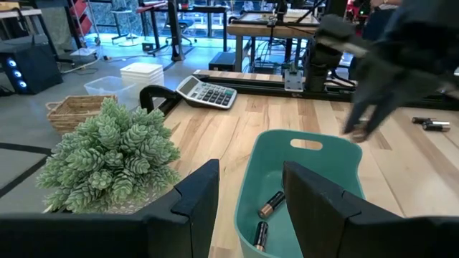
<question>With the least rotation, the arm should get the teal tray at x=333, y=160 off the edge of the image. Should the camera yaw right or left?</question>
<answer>Left</answer>
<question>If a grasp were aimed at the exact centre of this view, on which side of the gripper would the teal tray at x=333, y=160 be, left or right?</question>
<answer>Right</answer>
